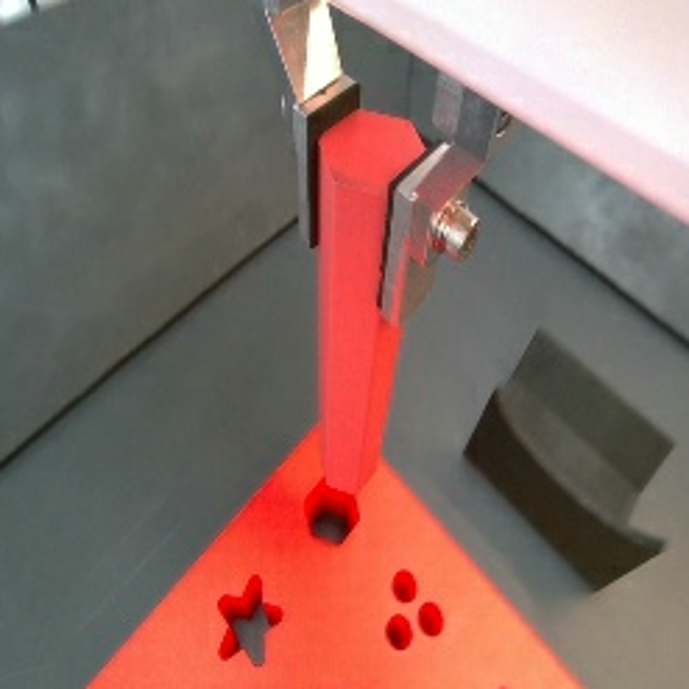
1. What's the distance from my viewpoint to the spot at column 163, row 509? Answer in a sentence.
It's about 322 millimeters away.
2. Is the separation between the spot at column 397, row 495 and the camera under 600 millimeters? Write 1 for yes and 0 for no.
1
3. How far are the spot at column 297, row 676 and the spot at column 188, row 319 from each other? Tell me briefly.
256 millimeters
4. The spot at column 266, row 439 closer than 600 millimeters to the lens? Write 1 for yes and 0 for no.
1
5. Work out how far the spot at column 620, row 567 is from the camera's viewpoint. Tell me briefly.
About 287 millimeters.
